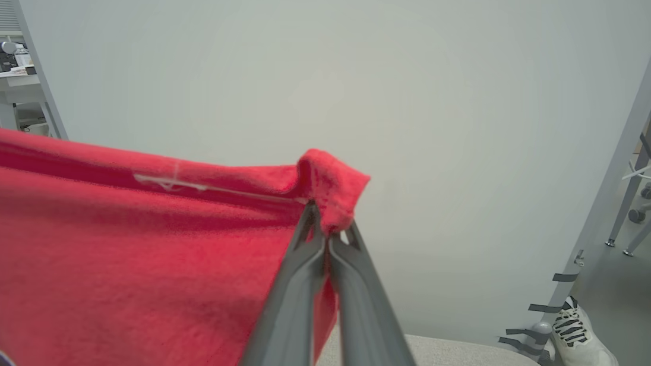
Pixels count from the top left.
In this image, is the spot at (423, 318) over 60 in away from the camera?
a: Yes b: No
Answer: b
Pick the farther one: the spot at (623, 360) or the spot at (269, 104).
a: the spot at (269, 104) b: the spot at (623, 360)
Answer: b
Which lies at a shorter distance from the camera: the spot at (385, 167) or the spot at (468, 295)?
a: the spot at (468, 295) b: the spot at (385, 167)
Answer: b
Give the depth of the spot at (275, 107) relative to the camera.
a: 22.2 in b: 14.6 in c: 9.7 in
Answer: a
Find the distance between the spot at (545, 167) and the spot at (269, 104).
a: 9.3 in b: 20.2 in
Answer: b
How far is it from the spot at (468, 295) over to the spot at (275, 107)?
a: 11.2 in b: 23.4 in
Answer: b
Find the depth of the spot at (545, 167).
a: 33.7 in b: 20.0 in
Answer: b
